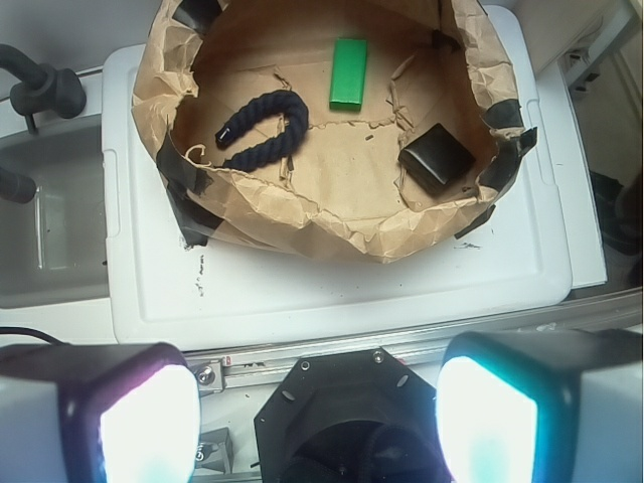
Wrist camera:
Judging by the image, how wide do you think the green block is? [cm] Round it. Just the number.
Answer: 3
